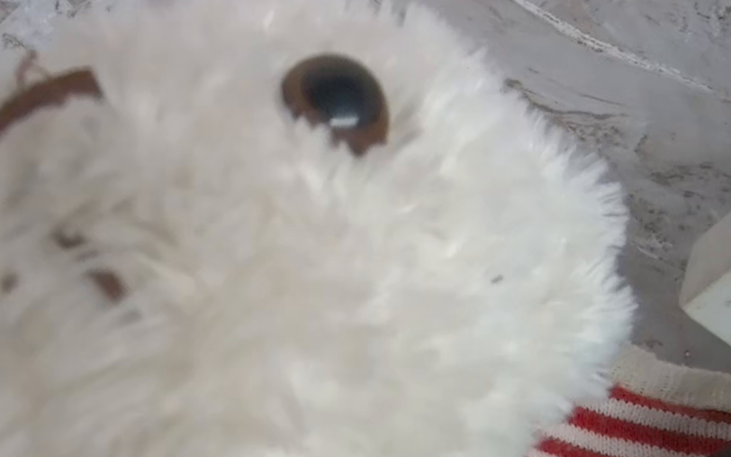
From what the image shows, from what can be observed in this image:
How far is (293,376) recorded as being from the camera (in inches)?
2.41

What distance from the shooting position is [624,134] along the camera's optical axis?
406 mm

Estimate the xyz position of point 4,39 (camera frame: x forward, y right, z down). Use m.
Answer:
(0.303, -0.186, -0.093)

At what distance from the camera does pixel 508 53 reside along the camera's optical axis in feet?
1.379

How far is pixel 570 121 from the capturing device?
39.9cm

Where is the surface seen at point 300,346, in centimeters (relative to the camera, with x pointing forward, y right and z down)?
(6.2, -0.7, 1.1)

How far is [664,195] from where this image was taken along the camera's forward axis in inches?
15.21

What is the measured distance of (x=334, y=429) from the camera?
63 millimetres

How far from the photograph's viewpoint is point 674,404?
0.947ft

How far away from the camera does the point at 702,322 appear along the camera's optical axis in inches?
7.68

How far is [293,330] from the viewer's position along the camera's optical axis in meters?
0.062
